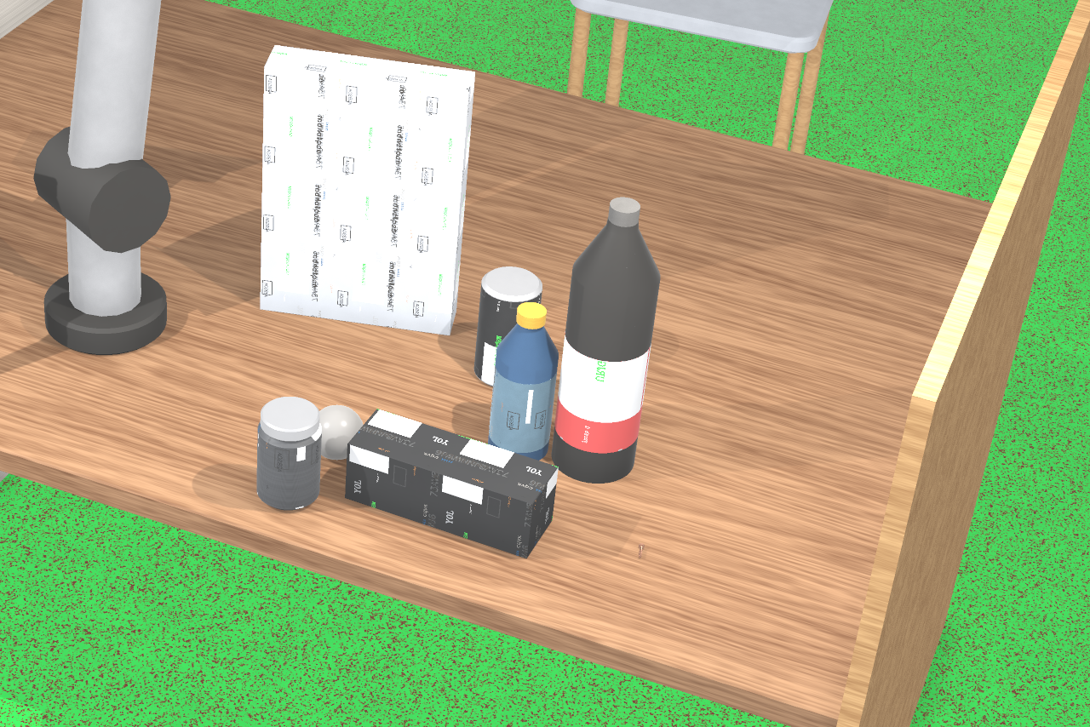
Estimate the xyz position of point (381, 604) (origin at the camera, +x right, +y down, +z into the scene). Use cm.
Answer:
(-23.5, 34.8, 315.5)

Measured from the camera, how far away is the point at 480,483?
214.1 centimetres

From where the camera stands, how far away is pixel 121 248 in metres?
2.316

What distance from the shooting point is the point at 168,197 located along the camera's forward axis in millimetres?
2326

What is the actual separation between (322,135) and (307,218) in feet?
0.349

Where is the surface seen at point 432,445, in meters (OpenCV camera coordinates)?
(-0.113, 0.082, 2.183)

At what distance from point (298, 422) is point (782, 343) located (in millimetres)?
642

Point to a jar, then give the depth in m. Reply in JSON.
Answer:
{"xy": [289, 453], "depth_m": 2.142}

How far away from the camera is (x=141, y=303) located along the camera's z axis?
2.405m

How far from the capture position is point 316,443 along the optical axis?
2155 millimetres

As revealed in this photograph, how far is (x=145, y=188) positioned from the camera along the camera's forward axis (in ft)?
7.538

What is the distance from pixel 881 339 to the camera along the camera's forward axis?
254.2cm

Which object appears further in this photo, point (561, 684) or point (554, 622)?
point (561, 684)

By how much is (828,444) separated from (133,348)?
76.2cm

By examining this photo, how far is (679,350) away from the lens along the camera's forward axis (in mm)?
2486

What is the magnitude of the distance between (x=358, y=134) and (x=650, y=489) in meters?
0.490

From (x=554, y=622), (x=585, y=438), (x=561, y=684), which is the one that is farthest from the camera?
(x=561, y=684)

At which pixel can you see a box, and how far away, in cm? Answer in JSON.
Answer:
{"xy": [364, 188], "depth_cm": 237.2}

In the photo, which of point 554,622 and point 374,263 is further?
point 374,263
